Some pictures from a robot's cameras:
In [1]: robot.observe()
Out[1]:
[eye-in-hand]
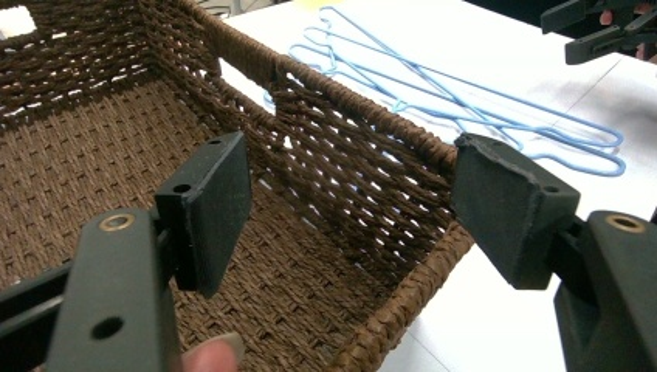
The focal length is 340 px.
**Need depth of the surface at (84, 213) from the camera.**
24.7cm

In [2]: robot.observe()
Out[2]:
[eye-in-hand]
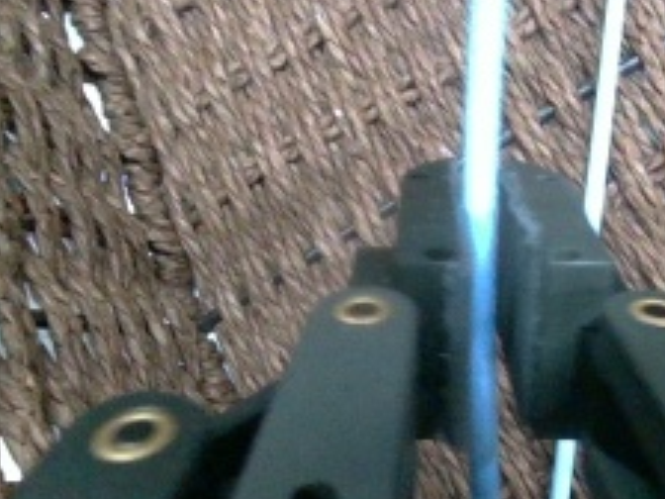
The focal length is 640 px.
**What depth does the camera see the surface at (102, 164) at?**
16.9cm

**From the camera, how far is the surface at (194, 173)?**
17.4cm

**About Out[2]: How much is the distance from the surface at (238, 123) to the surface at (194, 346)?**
5.8cm

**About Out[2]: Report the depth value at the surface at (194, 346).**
16.3cm

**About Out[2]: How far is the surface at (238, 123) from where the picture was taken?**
17.3cm

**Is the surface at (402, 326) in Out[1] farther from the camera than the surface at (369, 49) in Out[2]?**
no

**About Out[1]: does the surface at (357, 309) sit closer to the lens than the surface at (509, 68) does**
yes

